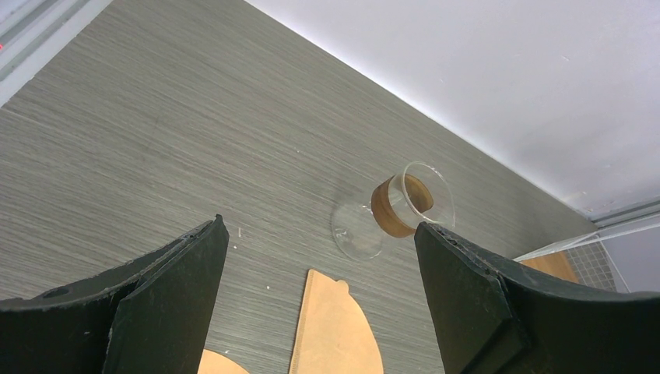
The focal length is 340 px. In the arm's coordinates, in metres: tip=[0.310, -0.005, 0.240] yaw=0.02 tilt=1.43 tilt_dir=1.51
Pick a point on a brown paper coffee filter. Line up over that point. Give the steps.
Brown paper coffee filter: at (335, 348)
Spot straight below the gripper: (205, 314)
Offset right in the picture ≈ 0.145 m
Offset up in the picture ≈ -0.023 m
Picture right, in the arm's axes = (cos(yaw), sin(yaw)) = (cos(0.02), sin(0.02)) = (1.000, 0.020)
Picture up, in the arm's axes = (-sin(yaw), cos(yaw)) = (-0.020, 1.000)
Move = offset right · picture right + offset up · picture up = 0.145 · (1.000, 0.020) + (-0.023) · (-0.020, 1.000) = (0.145, -0.020) m
Target = tip + move = (0.310, -0.005) + (0.145, -0.020) = (0.455, -0.025) m
Distance to move = √(0.145² + (-0.020)²) = 0.146 m
Lined up before the move (within 0.02 m)? 0.146 ≥ 0.02, so no
